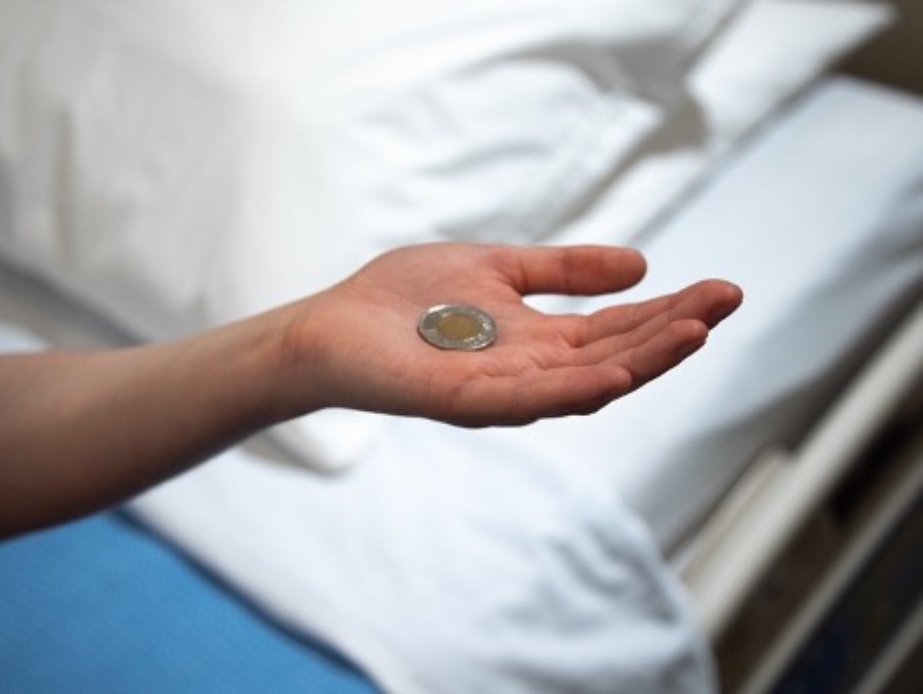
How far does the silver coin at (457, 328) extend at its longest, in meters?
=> About 0.028 meters, I think.
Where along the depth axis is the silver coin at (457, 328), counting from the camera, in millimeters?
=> Estimated at 667 millimeters.
